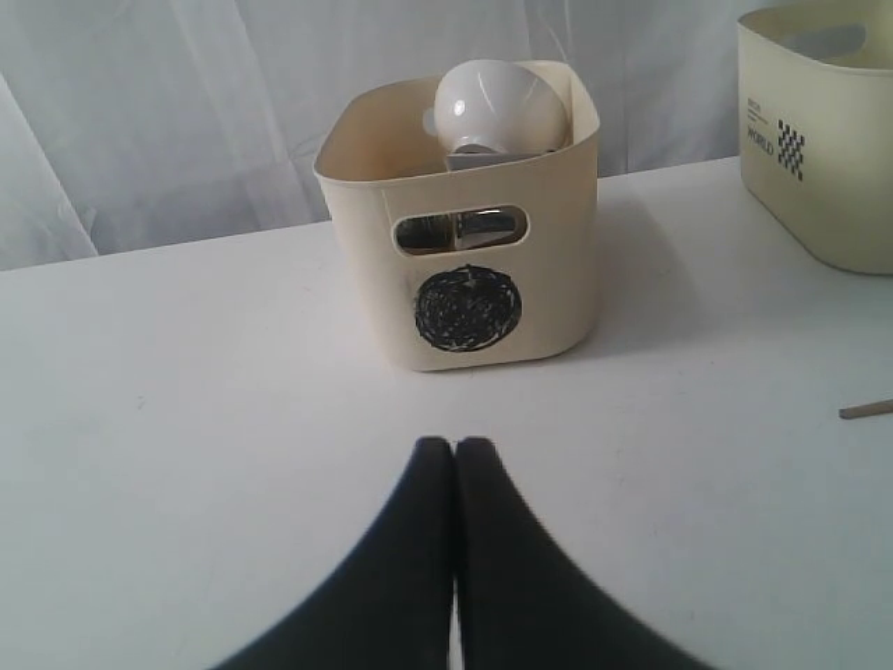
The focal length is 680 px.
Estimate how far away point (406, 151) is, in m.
0.606
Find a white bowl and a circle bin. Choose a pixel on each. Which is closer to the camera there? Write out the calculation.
White bowl: at (494, 105), depth ≈ 50.9 cm
Circle bin: at (451, 307), depth ≈ 42.5 cm
Depths: 42.5 < 50.9
Closer to the camera: circle bin
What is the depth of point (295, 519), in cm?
36.7
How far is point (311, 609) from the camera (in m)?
0.069
